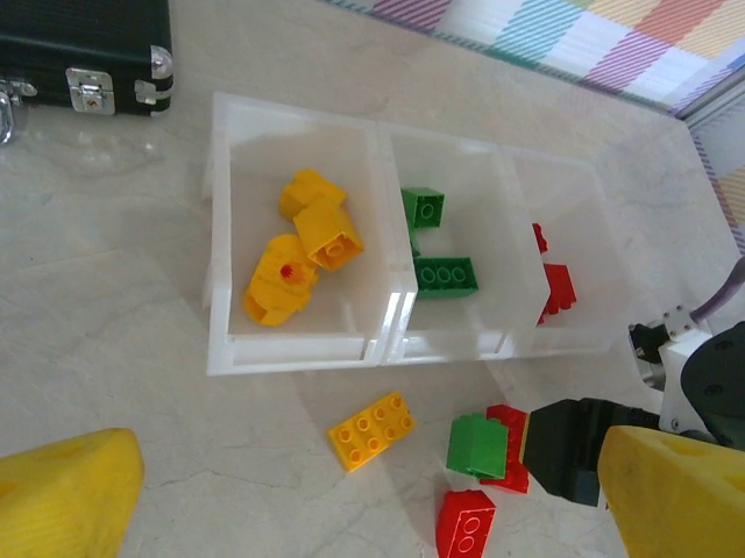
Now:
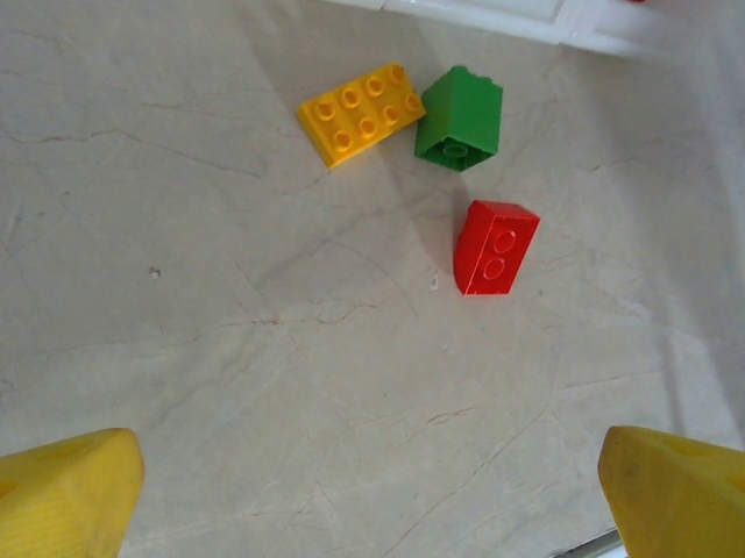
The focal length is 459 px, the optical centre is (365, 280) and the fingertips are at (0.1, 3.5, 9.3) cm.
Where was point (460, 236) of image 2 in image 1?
[440, 515]
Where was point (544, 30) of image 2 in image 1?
[494, 355]
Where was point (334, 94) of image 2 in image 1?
[352, 422]
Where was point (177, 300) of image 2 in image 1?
out of view
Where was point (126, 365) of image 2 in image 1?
out of view
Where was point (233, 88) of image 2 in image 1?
[281, 425]
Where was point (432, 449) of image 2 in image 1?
out of view
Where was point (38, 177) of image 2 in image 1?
[157, 511]
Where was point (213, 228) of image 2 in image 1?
[263, 533]
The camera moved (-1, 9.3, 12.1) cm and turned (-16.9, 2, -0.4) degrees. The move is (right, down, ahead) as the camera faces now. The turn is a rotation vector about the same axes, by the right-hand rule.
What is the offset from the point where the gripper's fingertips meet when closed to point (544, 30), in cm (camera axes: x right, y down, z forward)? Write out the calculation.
In image 1: (494, 355)
Lens distortion: small
Corrected for the turn = (494, 355) rotated by (16.9, -2, 0.4) degrees = (476, 219)
Disparity in y = 219 - 30 = 189 px
Pixels from centre = 219 - 280 = -61 px
Depth = (focal length * move down - pixels from centre * move ahead) / disparity = (459 * 9.3 - (-61) * 12.1) / 189 = (4268.7 - (-738.1)) / 189 = 5006.8 / 189 = 26.5 cm
Right of the camera: about 10.5 cm
Down from the camera: about -14.7 cm
From the fingertips = (right, down, depth) - fingertips = (10.5, -14.7, 26.5) - (0.1, 3.5, 9.3) = (10.4, -18.2, 17.2) cm
Between the fingers? no
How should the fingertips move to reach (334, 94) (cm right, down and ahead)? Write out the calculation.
In image 1: (352, 422)
Lens distortion: small
Corrected for the turn = (352, 422) rotated by (16.9, -2, 0.4) degrees = (336, 282)
Disparity in y = 282 - 94 = 188 px
Pixels from centre = 282 - 280 = 2 px
Depth = (focal length * move down - pixels from centre * move ahead) / disparity = (459 * 9.3 - 2 * 12.1) / 188 = (4268.7 - 24.2) / 188 = 4244.5 / 188 = 22.6 cm
Right of the camera = (x - centre x) * depth / focal length = (334 - 365) * 22.6 / 459 = -1.5 cm
Down from the camera = (y - centre y) * depth / focal length = (94 - 280) * 22.6 / 459 = -9.2 cm
From the fingertips = (right, down, depth) - fingertips = (-1.5, -9.2, 22.6) - (0.1, 3.5, 9.3) = (-1.6, -12.7, 13.3) cm
Between the fingers? no
